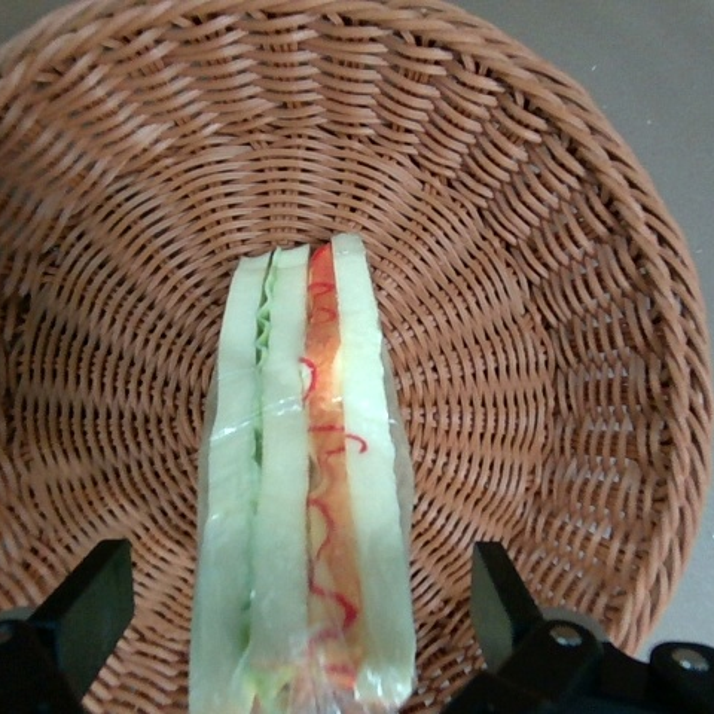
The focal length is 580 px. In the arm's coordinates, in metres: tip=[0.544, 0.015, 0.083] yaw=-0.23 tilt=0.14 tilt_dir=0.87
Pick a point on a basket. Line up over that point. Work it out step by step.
Basket: at (72, 204)
Spot straight below the gripper: (306, 549)
Offset right in the image ≈ -0.088 m
Offset up in the image ≈ 0.111 m
Image right, in the arm's axes = (cos(yaw), sin(yaw)) = (cos(-0.23), sin(-0.23)) = (0.974, -0.228)
Image up, in the arm's axes = (-sin(yaw), cos(yaw)) = (0.228, 0.974)
Move = offset right · image right + offset up · image up = -0.088 · (0.974, -0.228) + 0.111 · (0.228, 0.974) = (-0.060, 0.128) m
Goal = tip + move = (0.544, 0.015) + (-0.060, 0.128) = (0.484, 0.143) m
Distance to move = √((-0.060)² + 0.128²) = 0.141 m
Lined up before the move (within 0.02 m)? 0.141 ≥ 0.02, so no
